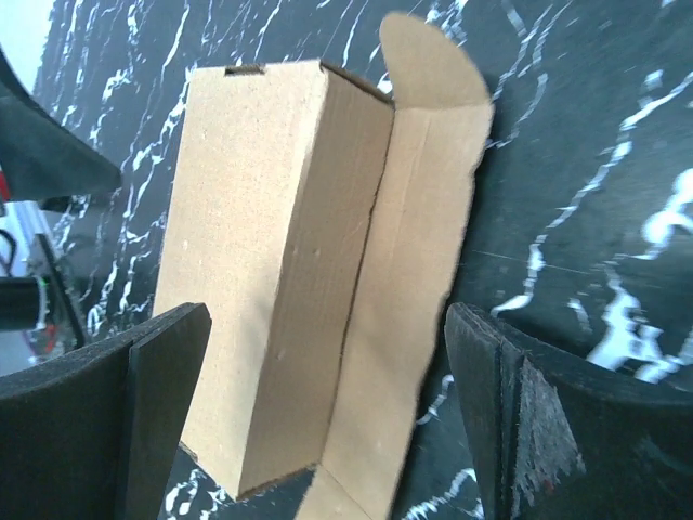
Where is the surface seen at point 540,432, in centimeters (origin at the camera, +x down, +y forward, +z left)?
(3.3, 8.4, -3.8)

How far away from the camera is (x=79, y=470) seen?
0.254 feet

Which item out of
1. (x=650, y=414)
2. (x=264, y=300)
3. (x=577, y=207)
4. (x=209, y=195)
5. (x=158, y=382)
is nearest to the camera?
(x=650, y=414)

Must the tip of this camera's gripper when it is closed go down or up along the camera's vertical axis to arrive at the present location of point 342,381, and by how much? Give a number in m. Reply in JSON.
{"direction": "down", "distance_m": 0.039}

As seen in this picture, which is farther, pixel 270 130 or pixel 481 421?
pixel 270 130

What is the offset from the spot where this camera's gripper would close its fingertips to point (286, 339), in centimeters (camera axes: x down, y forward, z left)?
(1.4, 2.5, 1.7)

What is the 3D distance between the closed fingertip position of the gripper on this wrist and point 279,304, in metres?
0.026

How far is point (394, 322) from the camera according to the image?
0.606ft

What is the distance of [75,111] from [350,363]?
461 mm

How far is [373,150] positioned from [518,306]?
0.086 m

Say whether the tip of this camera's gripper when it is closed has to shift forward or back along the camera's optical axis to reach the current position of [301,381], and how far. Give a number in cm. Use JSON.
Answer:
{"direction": "forward", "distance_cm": 3.8}

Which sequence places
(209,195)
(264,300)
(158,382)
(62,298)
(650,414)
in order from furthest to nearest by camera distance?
(62,298)
(209,195)
(264,300)
(158,382)
(650,414)

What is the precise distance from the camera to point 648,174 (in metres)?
0.133

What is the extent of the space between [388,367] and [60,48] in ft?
1.889

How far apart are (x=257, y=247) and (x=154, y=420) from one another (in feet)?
0.262

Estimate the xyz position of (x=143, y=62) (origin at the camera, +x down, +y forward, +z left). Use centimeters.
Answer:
(-17.4, 36.3, 17.6)

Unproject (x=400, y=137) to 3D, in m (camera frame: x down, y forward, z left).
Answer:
(-0.055, 0.185, -0.023)

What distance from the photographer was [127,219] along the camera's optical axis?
37.4cm

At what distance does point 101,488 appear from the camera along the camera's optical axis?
8.4 centimetres

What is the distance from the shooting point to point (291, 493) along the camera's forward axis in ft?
0.759

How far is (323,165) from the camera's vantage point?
0.538 feet

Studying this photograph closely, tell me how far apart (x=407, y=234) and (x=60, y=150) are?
0.730ft

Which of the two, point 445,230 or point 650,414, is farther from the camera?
point 445,230

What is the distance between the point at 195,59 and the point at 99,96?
0.184 metres

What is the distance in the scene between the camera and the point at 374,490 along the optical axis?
0.190 m

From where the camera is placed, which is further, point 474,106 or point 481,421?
point 474,106

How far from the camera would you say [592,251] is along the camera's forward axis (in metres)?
0.142
